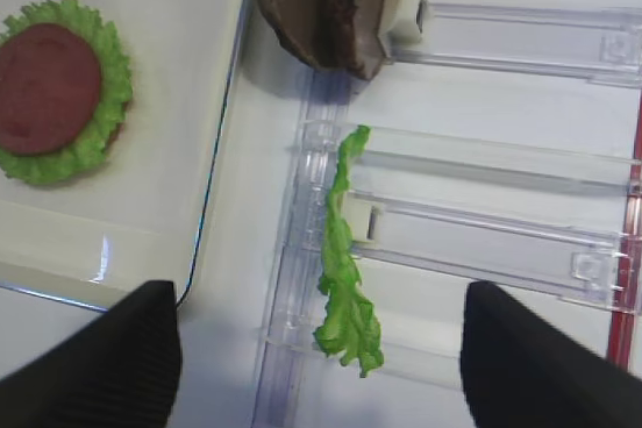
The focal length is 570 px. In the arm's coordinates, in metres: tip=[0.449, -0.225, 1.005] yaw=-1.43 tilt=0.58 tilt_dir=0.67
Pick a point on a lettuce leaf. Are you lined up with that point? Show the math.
Lettuce leaf: at (346, 269)
Spot straight below the gripper: (434, 280)
Offset right in the picture ≈ -0.020 m
Offset up in the picture ≈ 0.007 m
Picture right, in the arm's axes = (cos(yaw), sin(yaw)) = (cos(-1.43), sin(-1.43)) = (0.140, -0.990)
Picture up, in the arm's axes = (-sin(yaw), cos(yaw)) = (0.990, 0.140)
Move = offset right * picture right + offset up * picture up = -0.020 * (0.140, -0.990) + 0.007 * (0.990, 0.140) = (0.004, 0.021) m
New position = tip + move = (0.449, -0.225) + (0.004, 0.021) = (0.453, -0.204) m
Distance to move = sqrt(0.004^2 + 0.021^2) = 0.021 m
Lined up (within 0.02 m)? 0.021 >= 0.02, so no
